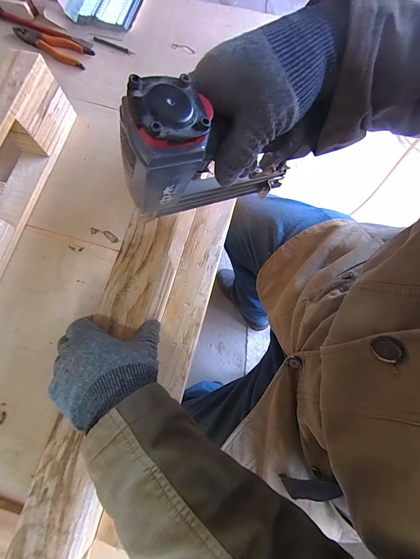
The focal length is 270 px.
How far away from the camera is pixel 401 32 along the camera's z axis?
7.91 inches

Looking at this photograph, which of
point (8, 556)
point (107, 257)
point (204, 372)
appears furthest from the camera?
point (204, 372)

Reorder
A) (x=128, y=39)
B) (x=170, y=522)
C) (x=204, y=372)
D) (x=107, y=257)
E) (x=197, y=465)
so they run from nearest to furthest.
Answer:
(x=170, y=522)
(x=197, y=465)
(x=107, y=257)
(x=128, y=39)
(x=204, y=372)

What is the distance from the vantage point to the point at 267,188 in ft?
1.249

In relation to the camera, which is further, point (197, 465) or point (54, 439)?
point (54, 439)

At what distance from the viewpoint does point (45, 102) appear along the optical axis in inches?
18.68

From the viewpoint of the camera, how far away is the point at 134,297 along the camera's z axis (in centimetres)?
34.1

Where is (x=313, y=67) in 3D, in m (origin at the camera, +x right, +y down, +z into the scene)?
(0.077, -0.157, 0.203)

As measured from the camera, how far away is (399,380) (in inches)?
7.95

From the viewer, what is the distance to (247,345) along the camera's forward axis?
1.028m

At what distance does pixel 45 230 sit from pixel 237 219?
15.16 inches

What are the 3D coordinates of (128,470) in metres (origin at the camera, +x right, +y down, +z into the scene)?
(-0.063, 0.148, 0.213)

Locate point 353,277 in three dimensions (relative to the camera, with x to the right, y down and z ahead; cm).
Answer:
(19.0, -0.2, 36.3)

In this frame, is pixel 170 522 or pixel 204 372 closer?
pixel 170 522

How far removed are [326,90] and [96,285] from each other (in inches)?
16.29

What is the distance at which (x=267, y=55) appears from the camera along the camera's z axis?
0.195 metres

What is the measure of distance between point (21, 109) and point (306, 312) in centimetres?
53.7

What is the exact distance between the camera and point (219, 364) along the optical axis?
1009mm

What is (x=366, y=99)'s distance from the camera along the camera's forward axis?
22.6 cm

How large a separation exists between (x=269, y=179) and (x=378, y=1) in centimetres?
19.3

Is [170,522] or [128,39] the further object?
[128,39]

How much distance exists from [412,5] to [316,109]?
83 millimetres

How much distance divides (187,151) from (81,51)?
0.606 m
